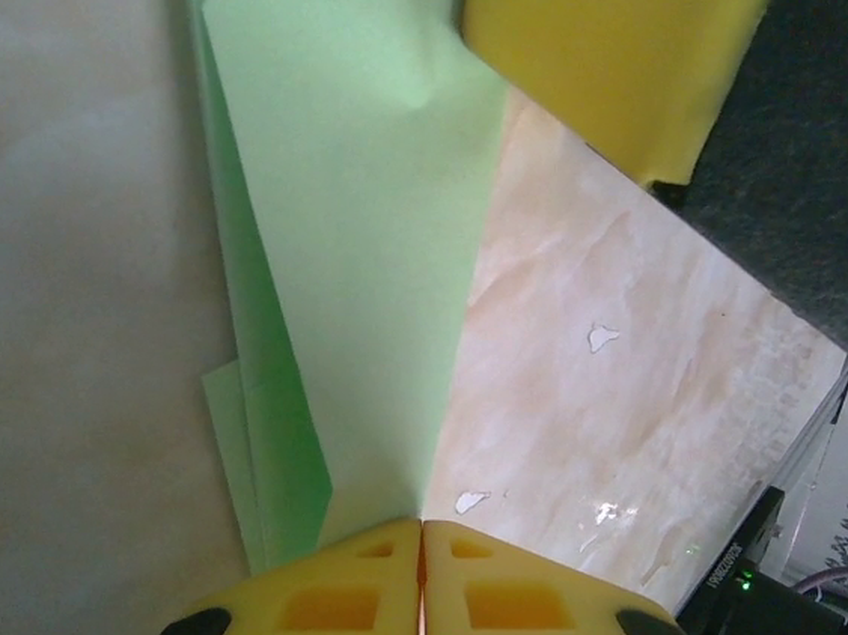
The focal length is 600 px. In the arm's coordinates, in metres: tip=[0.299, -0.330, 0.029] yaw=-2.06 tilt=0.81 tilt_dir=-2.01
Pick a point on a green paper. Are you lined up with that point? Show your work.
Green paper: at (365, 113)
Spot straight below the gripper: (377, 517)
Error right in the image ≈ 0.001 m
Error up in the image ≈ 0.065 m
Image right, in the arm's axes = (cos(yaw), sin(yaw)) = (cos(-2.06), sin(-2.06)) = (-0.470, -0.883)
Image up, in the arm's axes = (-sin(yaw), cos(yaw)) = (0.883, -0.470)
Move = error right * image right + error up * image up = 0.001 * (-0.470, -0.883) + 0.065 * (0.883, -0.470) = (0.057, -0.031) m
New position = tip + move = (0.299, -0.330) + (0.057, -0.031) = (0.356, -0.361) m
Length of the move = sqrt(0.057^2 + (-0.031)^2) = 0.065 m
Lined up (within 0.02 m)? 0.065 >= 0.02, so no
